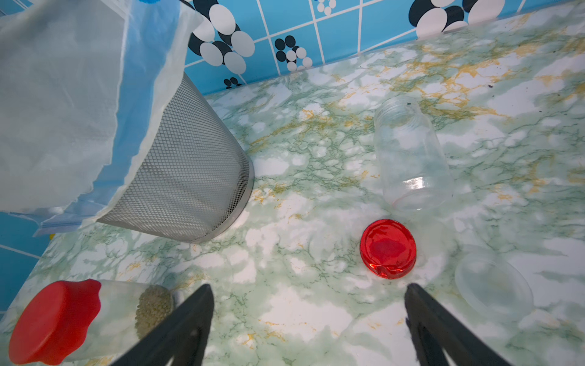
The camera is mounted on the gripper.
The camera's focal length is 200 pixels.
**Which horizontal direction should the jar located at <86, 319> be moved so that it is in the centre of the image, not off to one side?
1) right
2) left**
1)

**can you tell me if the jar located at <86, 319> is down or up from the red lid located at <387, 245> in the picture?
1) up
2) down**
2)

**The jar located at <86, 319> is the destination. Which way should the red lid located at <387, 245> be pushed: left or right?
1) left
2) right**
1)

